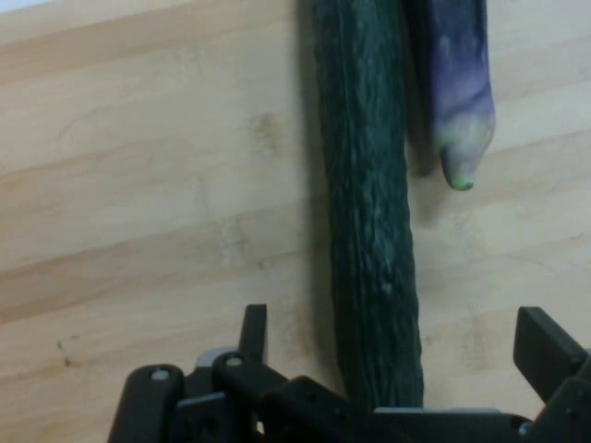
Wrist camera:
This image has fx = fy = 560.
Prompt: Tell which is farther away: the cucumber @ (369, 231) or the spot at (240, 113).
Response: the spot at (240, 113)

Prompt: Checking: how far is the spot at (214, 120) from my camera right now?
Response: approximately 27.6 cm

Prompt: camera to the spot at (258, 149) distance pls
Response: approximately 27.1 cm

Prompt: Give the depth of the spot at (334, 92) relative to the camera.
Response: approximately 24.5 cm

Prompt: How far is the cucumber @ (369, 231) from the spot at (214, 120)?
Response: approximately 10.2 cm

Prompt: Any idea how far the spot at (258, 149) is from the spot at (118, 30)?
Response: approximately 9.9 cm

